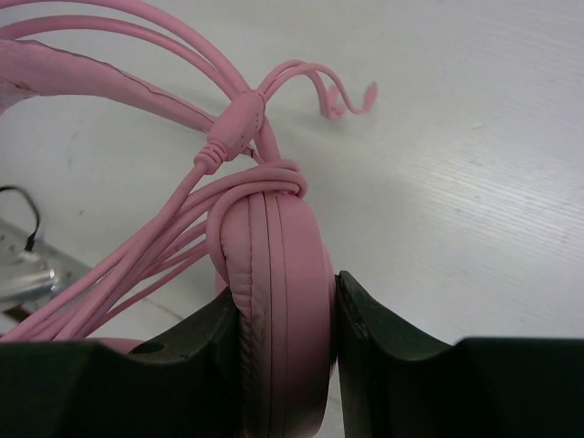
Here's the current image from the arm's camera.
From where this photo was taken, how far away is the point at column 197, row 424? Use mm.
64

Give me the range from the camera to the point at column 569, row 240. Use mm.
296

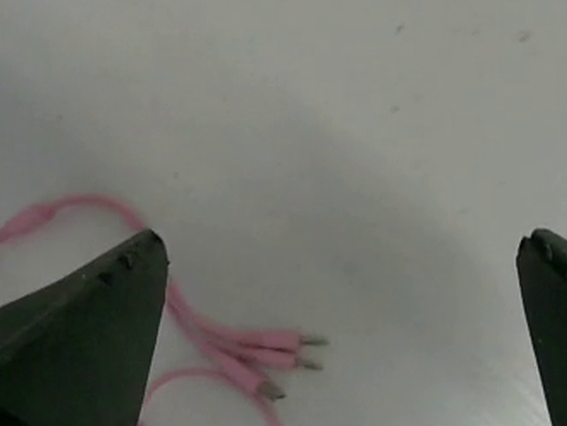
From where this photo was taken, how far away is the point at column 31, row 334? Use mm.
94

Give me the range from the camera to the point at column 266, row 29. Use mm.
390

